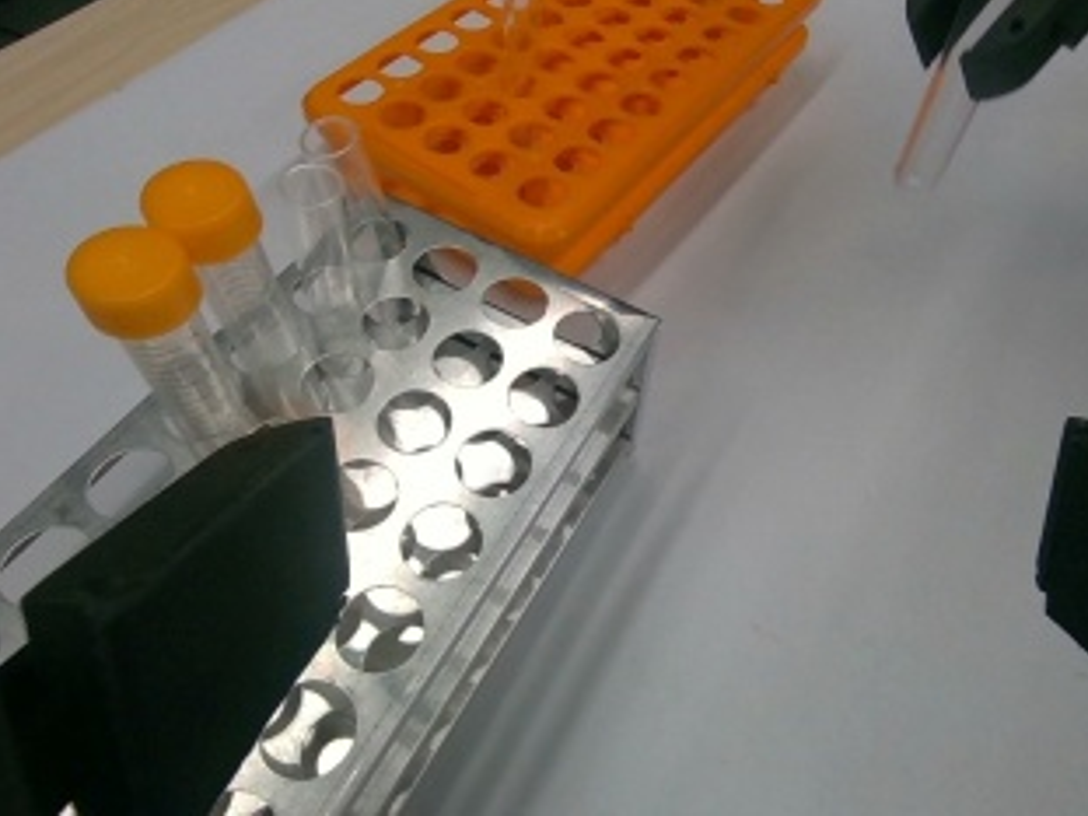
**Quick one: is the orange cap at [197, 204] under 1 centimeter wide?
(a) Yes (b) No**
(b) No

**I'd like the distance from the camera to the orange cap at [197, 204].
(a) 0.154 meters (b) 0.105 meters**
(a) 0.154 meters

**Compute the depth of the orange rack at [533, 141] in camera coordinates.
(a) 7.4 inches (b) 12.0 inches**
(b) 12.0 inches

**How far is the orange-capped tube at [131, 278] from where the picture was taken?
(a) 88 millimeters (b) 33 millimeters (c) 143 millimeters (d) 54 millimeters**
(c) 143 millimeters

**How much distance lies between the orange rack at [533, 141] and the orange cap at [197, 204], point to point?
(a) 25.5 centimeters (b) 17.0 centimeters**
(b) 17.0 centimeters

